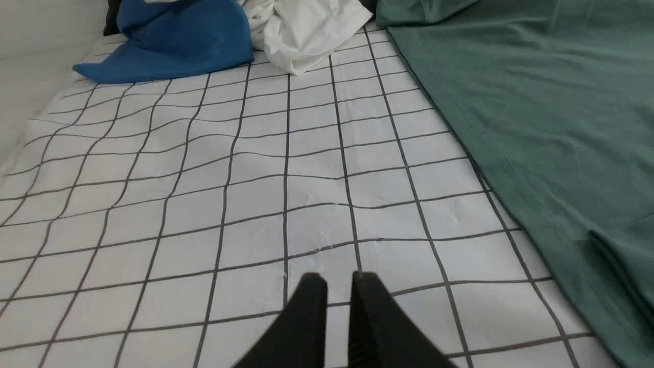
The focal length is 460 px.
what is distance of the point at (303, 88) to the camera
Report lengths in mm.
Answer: The depth is 480 millimeters.
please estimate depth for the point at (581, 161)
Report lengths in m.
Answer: Around 0.326 meters.
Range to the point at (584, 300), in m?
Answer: It's roughly 0.243 meters from the lens.
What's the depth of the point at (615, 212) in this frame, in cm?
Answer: It's 28.7 centimeters away.
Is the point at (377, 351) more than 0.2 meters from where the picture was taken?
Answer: No.
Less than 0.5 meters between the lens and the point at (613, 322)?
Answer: Yes.
